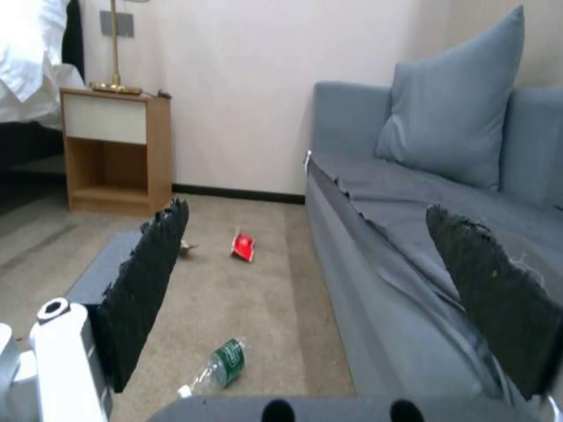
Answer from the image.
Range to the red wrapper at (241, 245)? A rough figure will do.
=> 1.2 metres
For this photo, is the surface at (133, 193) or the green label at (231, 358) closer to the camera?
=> the green label at (231, 358)
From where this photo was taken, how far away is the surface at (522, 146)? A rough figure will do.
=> 1.0 metres
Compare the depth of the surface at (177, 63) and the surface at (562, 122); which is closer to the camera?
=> the surface at (562, 122)
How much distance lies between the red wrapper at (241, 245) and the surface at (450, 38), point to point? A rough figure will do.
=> 1.5 metres
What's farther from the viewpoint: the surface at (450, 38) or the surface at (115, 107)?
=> the surface at (450, 38)
